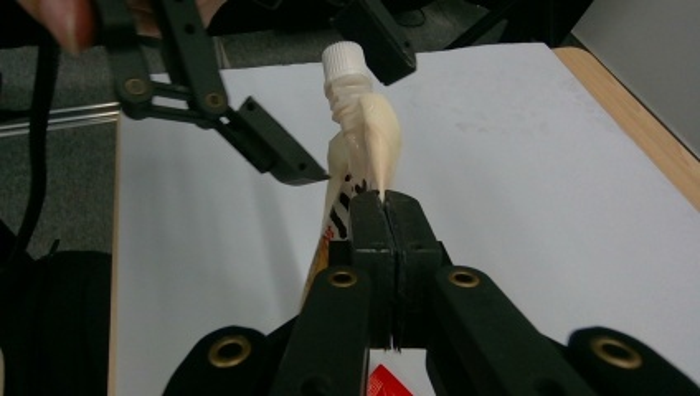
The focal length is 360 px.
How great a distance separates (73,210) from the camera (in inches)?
44.52

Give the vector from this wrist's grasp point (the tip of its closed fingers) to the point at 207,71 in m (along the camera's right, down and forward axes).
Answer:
(-0.058, -0.050, 0.012)

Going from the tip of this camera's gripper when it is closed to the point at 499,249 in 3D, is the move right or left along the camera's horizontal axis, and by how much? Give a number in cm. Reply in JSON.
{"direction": "right", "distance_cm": 11.4}

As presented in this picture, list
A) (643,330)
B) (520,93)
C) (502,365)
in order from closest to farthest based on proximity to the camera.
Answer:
(502,365), (643,330), (520,93)

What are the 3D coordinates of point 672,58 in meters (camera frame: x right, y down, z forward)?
(1.082, -0.466, 1.194)

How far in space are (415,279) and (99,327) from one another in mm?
388

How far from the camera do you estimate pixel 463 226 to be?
30.1 centimetres

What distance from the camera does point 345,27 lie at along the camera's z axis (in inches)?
6.56

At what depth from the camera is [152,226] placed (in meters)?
0.275

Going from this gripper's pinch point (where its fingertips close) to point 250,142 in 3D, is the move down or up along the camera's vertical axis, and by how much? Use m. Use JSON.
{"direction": "up", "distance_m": 0.027}

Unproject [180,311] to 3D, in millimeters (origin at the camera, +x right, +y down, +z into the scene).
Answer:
(-115, 77, 243)

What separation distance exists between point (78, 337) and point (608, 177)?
0.532 metres

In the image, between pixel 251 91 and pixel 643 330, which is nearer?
pixel 643 330

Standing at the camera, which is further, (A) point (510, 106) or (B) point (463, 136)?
(A) point (510, 106)

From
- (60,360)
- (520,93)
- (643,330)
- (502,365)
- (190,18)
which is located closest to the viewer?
(502,365)

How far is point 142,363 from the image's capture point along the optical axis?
0.733 feet

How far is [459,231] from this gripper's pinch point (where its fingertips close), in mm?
205

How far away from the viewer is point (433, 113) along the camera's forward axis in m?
0.374

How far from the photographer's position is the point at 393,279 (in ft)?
0.256

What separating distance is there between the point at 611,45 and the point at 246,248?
5.476 ft

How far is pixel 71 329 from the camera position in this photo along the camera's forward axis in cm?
34.0

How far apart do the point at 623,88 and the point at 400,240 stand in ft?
1.746

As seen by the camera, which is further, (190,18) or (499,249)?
(499,249)

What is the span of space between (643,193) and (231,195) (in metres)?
0.380

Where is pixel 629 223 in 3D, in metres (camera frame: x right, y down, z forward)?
(0.252, 0.023, 0.320)

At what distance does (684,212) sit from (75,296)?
0.598 meters

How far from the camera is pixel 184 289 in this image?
25.1cm
